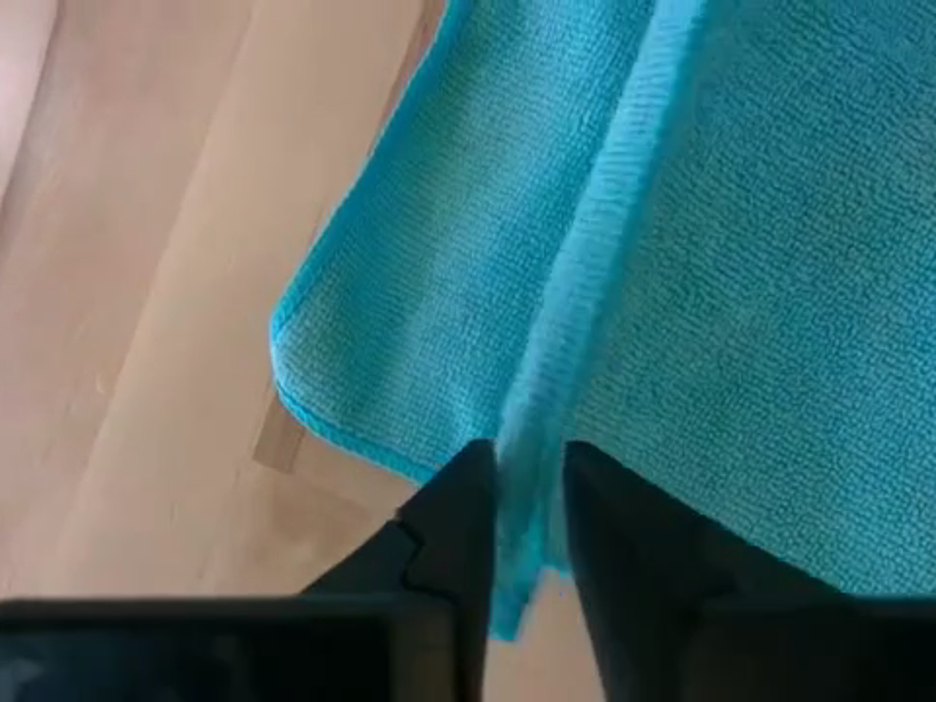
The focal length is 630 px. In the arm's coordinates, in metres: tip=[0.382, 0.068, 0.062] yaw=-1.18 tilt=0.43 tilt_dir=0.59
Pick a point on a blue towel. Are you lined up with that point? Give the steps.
Blue towel: pixel (702, 246)
Where the gripper would land: (530, 447)
Offset right in the image ≈ 0.040 m
Offset up in the image ≈ 0.046 m
Image right, in the arm's axes = (cos(yaw), sin(yaw)) = (cos(-1.18), sin(-1.18)) = (0.381, -0.925)
Image up, in the arm's axes = (-sin(yaw), cos(yaw)) = (0.925, 0.381)
Move = offset right · image right + offset up · image up = 0.040 · (0.381, -0.925) + 0.046 · (0.925, 0.381) = (0.058, -0.019) m
Goal = tip + move = (0.382, 0.068) + (0.058, -0.019) = (0.440, 0.049) m
Length of the move = √(0.058² + (-0.019)²) = 0.061 m
Lined up (within 0.02 m)? 0.061 ≥ 0.02, so no
